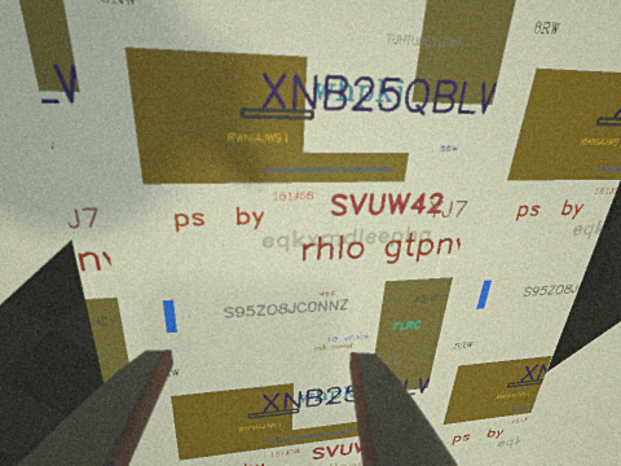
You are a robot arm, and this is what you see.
<question>Is the distance from the camera to the point at (139, 319) smaller than the distance from the camera to the point at (311, 11)?</question>
<answer>No</answer>
<question>How much distance separates the camera from the point at (378, 69) (meters)? Leave out the unit.</question>
<answer>0.126</answer>
<question>0.052 m — is the point at (304, 7) closer than that to the camera?</question>
<answer>No</answer>
<question>Give me the depth of the point at (115, 153). In meters, please. Leave out the unit.</question>
<answer>0.122</answer>
